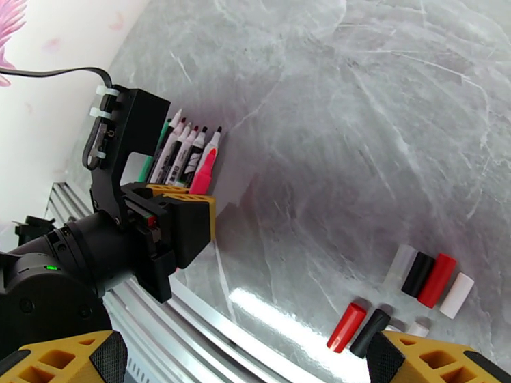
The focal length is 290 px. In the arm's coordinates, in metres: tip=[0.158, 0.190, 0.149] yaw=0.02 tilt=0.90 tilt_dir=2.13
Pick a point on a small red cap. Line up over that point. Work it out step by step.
Small red cap: at (354, 316)
Spot straight below the gripper: (345, 310)
Gap right in the picture ~ 0.008 m
Gap up in the picture ~ -0.004 m
Picture right, in the arm's axes = (cos(yaw), sin(yaw)) = (cos(0.02), sin(0.02)) = (1.000, 0.020)
Picture up, in the arm's axes = (-sin(yaw), cos(yaw)) = (-0.020, 1.000)
Move = gap right * picture right + gap up * picture up = 0.008 * (1.000, 0.020) + (-0.004) * (-0.020, 1.000) = (0.008, -0.004) m
New position = tip + move = (0.158, 0.190) + (0.008, -0.004) = (0.166, 0.186) m
Length of the move = sqrt(0.008**2 + (-0.004)**2) = 0.009 m
Lined up already (within 0.02 m)? 0.009 < 0.02, so yes
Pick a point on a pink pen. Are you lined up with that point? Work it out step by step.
Pink pen: at (202, 179)
Spot straight below the gripper: (345, 310)
Gap right in the picture ~ -0.138 m
Gap up in the picture ~ 0.131 m
Picture right, in the arm's axes = (cos(yaw), sin(yaw)) = (cos(0.02), sin(0.02)) = (1.000, 0.020)
Picture up, in the arm's axes = (-sin(yaw), cos(yaw)) = (-0.020, 1.000)
Move = gap right * picture right + gap up * picture up = -0.138 * (1.000, 0.020) + 0.131 * (-0.020, 1.000) = (-0.141, 0.128) m
New position = tip + move = (0.158, 0.190) + (-0.141, 0.128) = (0.017, 0.318) m
Length of the move = sqrt((-0.141)**2 + 0.128**2) = 0.190 m
Lined up (within 0.02 m)? 0.190 >= 0.02, so no
